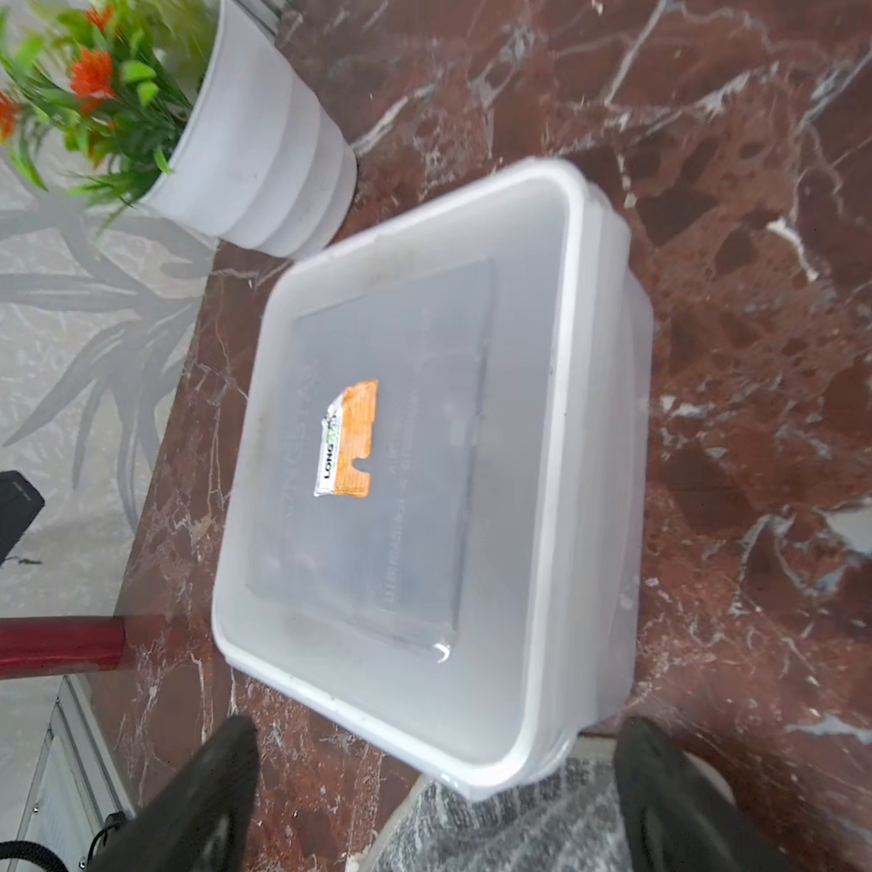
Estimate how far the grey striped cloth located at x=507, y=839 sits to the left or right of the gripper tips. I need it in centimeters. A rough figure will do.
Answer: It's 2 centimeters to the right.
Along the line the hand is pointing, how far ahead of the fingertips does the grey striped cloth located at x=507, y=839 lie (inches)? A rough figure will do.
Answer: It's 1 inch.
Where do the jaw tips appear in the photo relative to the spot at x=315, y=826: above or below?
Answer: In the photo, the jaw tips are above the spot at x=315, y=826.
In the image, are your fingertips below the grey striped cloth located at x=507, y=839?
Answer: No.
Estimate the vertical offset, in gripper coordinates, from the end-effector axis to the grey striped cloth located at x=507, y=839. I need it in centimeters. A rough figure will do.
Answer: The gripper should go 8 centimeters down.
